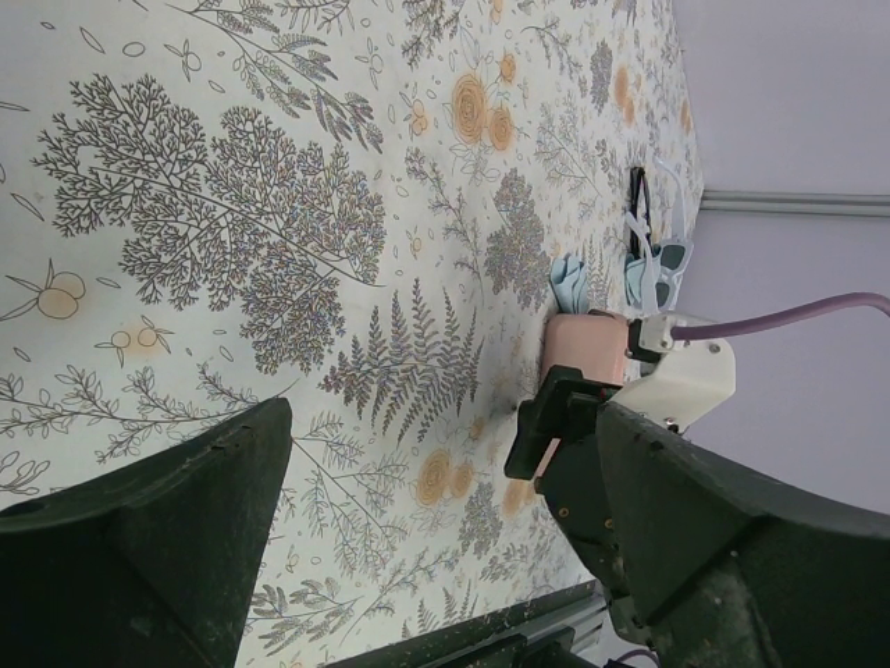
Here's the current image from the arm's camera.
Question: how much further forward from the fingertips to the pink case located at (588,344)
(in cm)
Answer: 21.2 cm

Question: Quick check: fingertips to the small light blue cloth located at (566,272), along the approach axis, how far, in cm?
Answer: 29.1 cm

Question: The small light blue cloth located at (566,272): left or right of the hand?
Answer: right

